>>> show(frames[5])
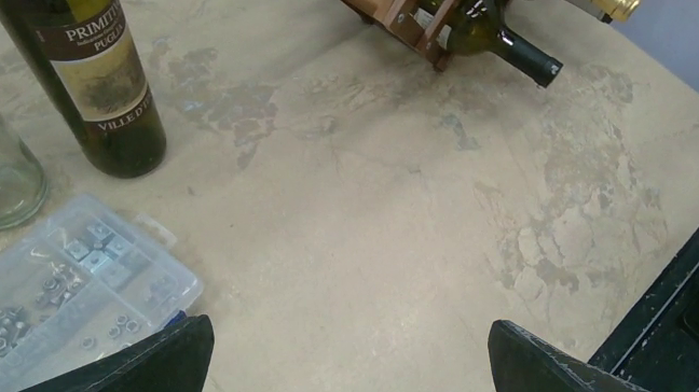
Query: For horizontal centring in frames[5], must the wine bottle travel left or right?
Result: left
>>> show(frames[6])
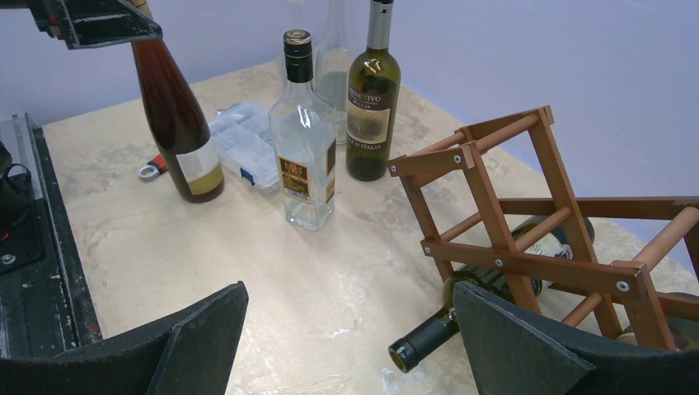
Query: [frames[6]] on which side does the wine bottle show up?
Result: left
